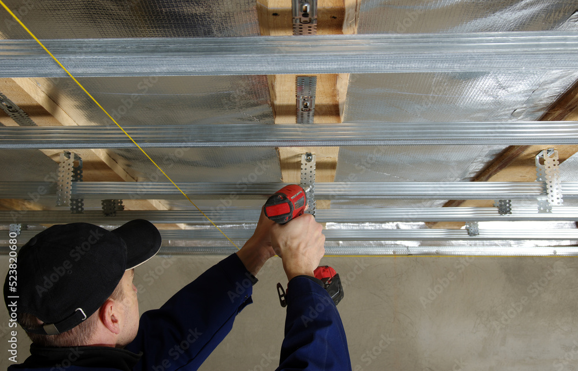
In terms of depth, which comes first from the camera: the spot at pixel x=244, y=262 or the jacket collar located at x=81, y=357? The jacket collar located at x=81, y=357.
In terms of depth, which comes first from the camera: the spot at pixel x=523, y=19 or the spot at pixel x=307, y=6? The spot at pixel x=307, y=6.
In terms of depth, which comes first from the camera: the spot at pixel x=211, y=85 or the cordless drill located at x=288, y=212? The cordless drill located at x=288, y=212.
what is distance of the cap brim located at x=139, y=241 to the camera Approximately 729 millimetres.
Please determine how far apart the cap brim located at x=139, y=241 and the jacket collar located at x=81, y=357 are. Approximately 174 millimetres.
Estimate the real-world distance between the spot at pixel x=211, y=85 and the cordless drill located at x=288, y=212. Approximately 367 millimetres.
